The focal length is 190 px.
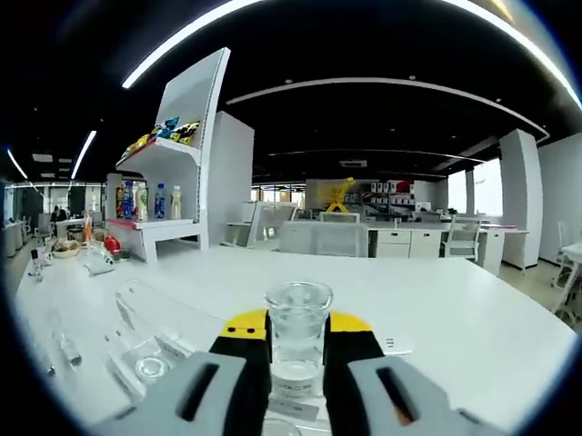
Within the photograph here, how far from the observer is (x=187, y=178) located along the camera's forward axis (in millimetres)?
898

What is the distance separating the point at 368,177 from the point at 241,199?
11.932 feet

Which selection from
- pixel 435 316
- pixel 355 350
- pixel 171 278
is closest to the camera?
pixel 355 350

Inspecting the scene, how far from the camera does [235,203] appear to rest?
3.086 m

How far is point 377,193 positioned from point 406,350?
5.279m

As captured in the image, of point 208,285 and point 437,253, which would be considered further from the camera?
point 437,253

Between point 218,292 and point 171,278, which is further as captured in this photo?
point 171,278

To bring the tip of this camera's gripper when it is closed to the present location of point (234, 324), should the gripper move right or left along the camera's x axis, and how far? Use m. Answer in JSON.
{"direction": "left", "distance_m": 0.045}

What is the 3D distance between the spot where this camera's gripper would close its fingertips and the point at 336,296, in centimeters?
38.2

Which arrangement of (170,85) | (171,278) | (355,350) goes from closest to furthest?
(355,350)
(171,278)
(170,85)

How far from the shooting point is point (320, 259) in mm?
836

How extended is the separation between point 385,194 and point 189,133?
5074 millimetres

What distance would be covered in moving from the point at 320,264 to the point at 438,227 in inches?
88.17

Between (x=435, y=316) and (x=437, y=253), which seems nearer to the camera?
(x=435, y=316)

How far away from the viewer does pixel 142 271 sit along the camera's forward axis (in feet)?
1.691

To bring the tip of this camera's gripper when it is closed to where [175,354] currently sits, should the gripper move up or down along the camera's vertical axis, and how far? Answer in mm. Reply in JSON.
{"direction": "down", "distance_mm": 65}

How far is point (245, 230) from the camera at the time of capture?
2628 mm

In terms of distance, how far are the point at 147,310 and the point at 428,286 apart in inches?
30.04

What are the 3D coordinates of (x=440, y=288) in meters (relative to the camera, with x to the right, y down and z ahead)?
(0.427, 0.209, 0.434)

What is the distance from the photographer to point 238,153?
10.230ft

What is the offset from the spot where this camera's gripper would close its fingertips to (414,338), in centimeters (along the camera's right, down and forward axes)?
(20.1, 16.4, 12.7)

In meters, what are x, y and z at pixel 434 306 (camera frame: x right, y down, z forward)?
(0.331, 0.214, 0.346)

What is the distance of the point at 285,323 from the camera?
0.088 m

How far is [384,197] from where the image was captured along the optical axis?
4.957 m

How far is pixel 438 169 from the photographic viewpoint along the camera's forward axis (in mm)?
4343

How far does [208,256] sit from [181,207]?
34.1 cm

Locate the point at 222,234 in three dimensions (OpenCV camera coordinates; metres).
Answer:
(-1.167, 0.242, 2.771)
